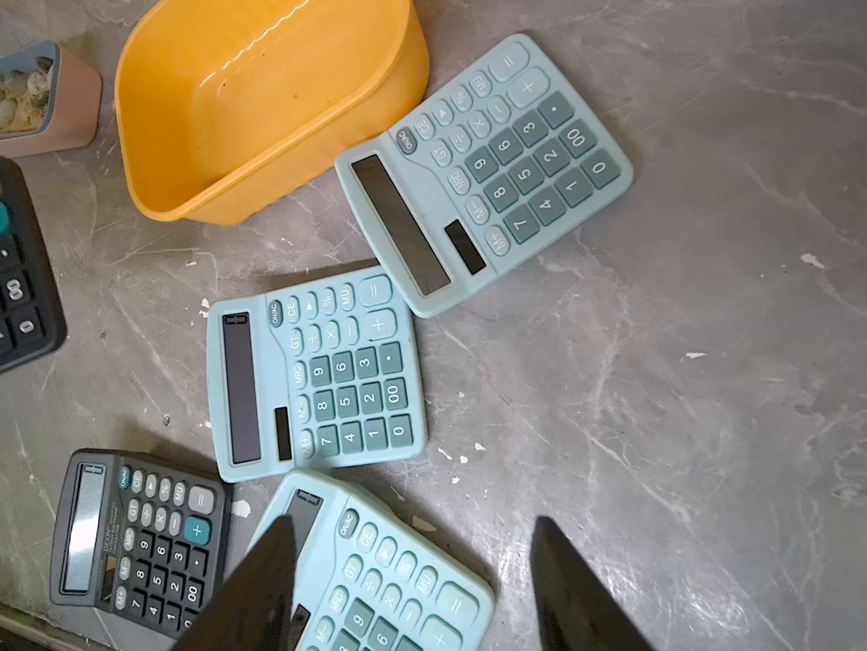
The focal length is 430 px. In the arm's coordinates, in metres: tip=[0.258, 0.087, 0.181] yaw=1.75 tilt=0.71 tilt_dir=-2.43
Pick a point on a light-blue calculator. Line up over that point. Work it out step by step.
Light-blue calculator: pixel (501, 163)
Where the gripper would land: (522, 424)
Error right in the picture ≈ -0.005 m
Error up in the picture ≈ 0.147 m
Picture right, in the arm's axes = (cos(yaw), sin(yaw)) = (cos(1.75), sin(1.75)) = (-0.178, 0.984)
Picture up, in the arm's axes = (-sin(yaw), cos(yaw)) = (-0.984, -0.178)
Move = error right × picture right + error up × picture up = -0.005 × (-0.178, 0.984) + 0.147 × (-0.984, -0.178) = (-0.144, -0.031) m
Goal = tip + move = (0.258, 0.087) + (-0.144, -0.031) = (0.114, 0.056) m
Length of the move = √((-0.144)² + (-0.031)²) = 0.147 m
Already lined up (within 0.02 m)? 0.147 ≥ 0.02, so no
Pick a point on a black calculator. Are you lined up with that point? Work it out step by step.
Black calculator: pixel (141, 521)
Where the gripper would land: (522, 424)
Error right in the picture ≈ -0.300 m
Error up in the picture ≈ -0.090 m
Picture right, in the arm's axes = (cos(yaw), sin(yaw)) = (cos(1.75), sin(1.75)) = (-0.178, 0.984)
Picture up, in the arm's axes = (-sin(yaw), cos(yaw)) = (-0.984, -0.178)
Move = error right × picture right + error up × picture up = -0.300 × (-0.178, 0.984) + (-0.090) × (-0.984, -0.178) = (0.142, -0.279) m
Goal = tip + move = (0.258, 0.087) + (0.142, -0.279) = (0.400, -0.192) m
Length of the move = √(0.142² + (-0.279)²) = 0.313 m
Lined up (within 0.02 m)? 0.313 ≥ 0.02, so no
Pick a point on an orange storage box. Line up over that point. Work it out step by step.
Orange storage box: pixel (272, 65)
Where the gripper would land: (522, 424)
Error right in the picture ≈ -0.200 m
Error up in the picture ≈ 0.267 m
Picture right, in the arm's axes = (cos(yaw), sin(yaw)) = (cos(1.75), sin(1.75)) = (-0.178, 0.984)
Picture up, in the arm's axes = (-sin(yaw), cos(yaw)) = (-0.984, -0.178)
Move = error right × picture right + error up × picture up = -0.200 × (-0.178, 0.984) + 0.267 × (-0.984, -0.178) = (-0.227, -0.244) m
Goal = tip + move = (0.258, 0.087) + (-0.227, -0.244) = (0.031, -0.157) m
Length of the move = √((-0.227)² + (-0.244)²) = 0.333 m
Already lined up (within 0.02 m)? 0.333 ≥ 0.02, so no
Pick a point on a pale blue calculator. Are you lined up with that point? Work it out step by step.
Pale blue calculator: pixel (314, 391)
Where the gripper would land: (522, 424)
Error right in the picture ≈ -0.137 m
Error up in the picture ≈ 0.014 m
Picture right, in the arm's axes = (cos(yaw), sin(yaw)) = (cos(1.75), sin(1.75)) = (-0.178, 0.984)
Picture up, in the arm's axes = (-sin(yaw), cos(yaw)) = (-0.984, -0.178)
Move = error right × picture right + error up × picture up = -0.137 × (-0.178, 0.984) + 0.014 × (-0.984, -0.178) = (0.011, -0.137) m
Goal = tip + move = (0.258, 0.087) + (0.011, -0.137) = (0.269, -0.050) m
Length of the move = √(0.011² + (-0.137)²) = 0.137 m
Lined up (within 0.02 m)? 0.137 ≥ 0.02, so no
